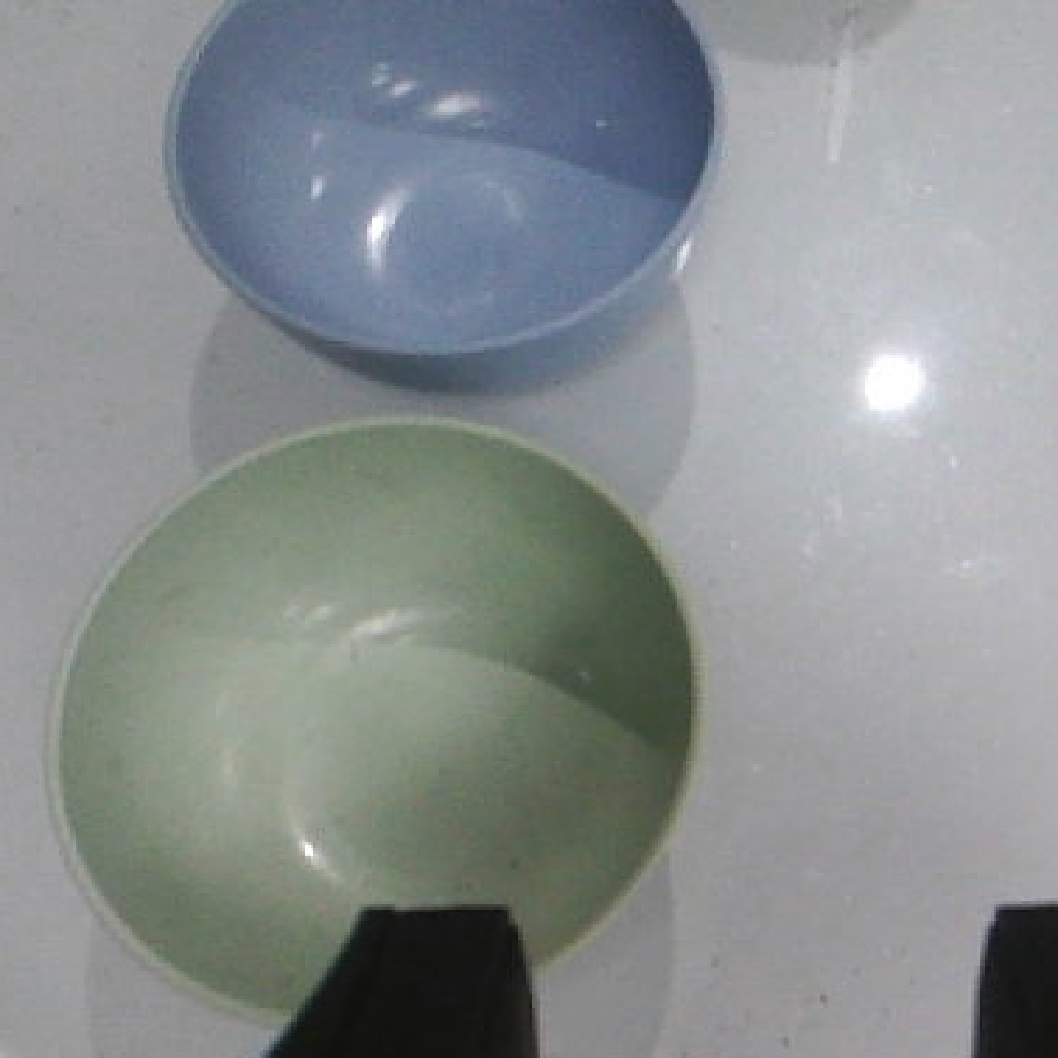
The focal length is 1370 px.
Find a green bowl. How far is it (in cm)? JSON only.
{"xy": [384, 673], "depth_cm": 34.3}
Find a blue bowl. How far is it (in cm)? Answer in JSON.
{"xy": [446, 188], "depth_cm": 40.3}
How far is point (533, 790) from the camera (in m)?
0.328
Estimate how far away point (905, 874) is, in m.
0.331
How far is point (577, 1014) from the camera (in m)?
0.319
